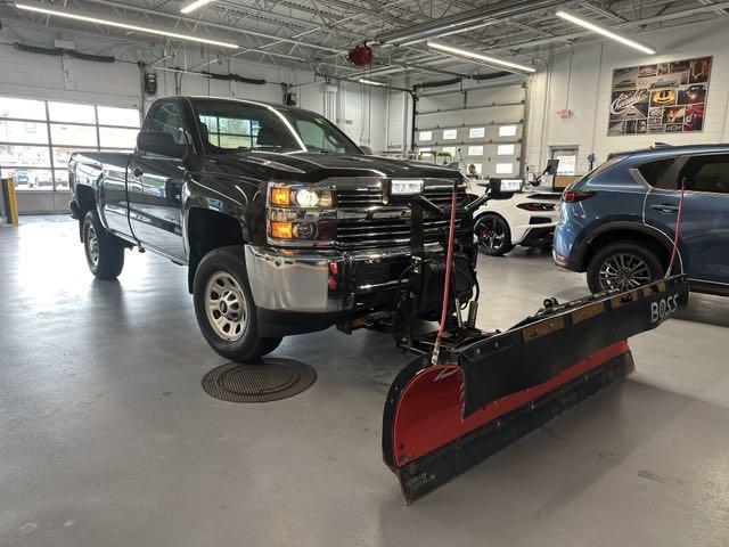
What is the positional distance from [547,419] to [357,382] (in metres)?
1.16

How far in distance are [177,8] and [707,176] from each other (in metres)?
13.8

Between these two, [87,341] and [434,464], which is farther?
[87,341]

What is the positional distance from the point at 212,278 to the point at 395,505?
197 centimetres

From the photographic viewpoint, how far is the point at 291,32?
51.7ft

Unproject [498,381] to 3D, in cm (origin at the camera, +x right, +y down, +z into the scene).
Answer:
(51, 41, 195)

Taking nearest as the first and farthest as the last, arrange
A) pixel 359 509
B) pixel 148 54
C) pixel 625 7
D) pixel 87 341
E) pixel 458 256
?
pixel 359 509, pixel 458 256, pixel 87 341, pixel 625 7, pixel 148 54

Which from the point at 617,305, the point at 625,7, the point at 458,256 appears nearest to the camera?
the point at 617,305

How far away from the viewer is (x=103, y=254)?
5836 mm

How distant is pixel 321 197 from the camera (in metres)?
2.74

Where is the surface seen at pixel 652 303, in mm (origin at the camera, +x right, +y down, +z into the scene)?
(1634, 171, 2922)

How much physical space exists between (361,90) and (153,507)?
2113cm

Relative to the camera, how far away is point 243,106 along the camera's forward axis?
13.2 ft

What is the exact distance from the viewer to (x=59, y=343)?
3848 millimetres

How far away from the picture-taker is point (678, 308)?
3.19 meters

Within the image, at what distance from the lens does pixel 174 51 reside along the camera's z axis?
51.5 feet

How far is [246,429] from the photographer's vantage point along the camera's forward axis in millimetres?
2629

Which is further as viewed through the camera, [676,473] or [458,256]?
[458,256]

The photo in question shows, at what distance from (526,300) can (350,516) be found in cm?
401

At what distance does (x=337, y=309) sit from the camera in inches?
109

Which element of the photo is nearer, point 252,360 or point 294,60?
point 252,360

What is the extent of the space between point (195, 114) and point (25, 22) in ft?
45.7

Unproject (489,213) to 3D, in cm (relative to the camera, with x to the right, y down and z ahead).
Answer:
(208, -100, 859)
